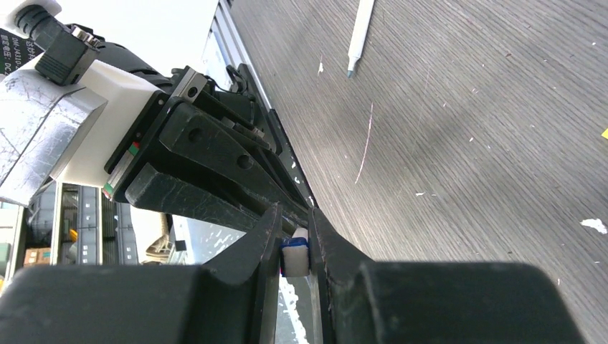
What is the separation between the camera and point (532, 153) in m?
0.186

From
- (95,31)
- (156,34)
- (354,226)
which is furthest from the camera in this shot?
(156,34)

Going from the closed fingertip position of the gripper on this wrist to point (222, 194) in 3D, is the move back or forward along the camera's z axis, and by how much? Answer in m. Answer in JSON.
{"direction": "forward", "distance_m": 0.027}

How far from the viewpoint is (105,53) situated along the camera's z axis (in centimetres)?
20.3

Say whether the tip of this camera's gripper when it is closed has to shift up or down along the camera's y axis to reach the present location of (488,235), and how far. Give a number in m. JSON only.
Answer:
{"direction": "down", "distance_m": 0.022}

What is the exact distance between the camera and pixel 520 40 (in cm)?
19.3

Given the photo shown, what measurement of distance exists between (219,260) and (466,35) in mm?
232

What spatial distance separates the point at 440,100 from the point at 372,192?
0.099 m

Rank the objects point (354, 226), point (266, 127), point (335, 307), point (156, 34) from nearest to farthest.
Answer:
point (335, 307), point (354, 226), point (266, 127), point (156, 34)

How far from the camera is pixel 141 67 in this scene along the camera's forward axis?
8.11 inches

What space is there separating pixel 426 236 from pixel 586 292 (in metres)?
0.096

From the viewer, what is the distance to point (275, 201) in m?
0.184

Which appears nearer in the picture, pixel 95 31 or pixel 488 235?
pixel 488 235

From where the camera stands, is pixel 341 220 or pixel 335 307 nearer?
pixel 335 307

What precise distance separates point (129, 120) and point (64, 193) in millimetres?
4585

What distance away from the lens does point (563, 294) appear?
0.173 meters

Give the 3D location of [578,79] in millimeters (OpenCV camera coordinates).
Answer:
(154, -53, 169)

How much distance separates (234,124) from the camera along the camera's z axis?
0.190m

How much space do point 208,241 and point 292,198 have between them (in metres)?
0.512

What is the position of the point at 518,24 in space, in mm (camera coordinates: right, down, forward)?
(138, -96, 194)

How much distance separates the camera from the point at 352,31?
0.315 meters

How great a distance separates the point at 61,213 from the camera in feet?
11.800

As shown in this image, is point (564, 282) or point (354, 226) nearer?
point (564, 282)

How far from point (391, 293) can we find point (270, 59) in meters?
0.462

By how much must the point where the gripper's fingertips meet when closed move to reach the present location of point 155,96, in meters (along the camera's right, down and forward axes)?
(-0.068, -0.057, 0.001)

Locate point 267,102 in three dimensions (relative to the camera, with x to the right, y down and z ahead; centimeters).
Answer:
(-4.9, -10.8, 45.9)

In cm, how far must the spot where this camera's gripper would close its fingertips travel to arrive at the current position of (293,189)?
5.9
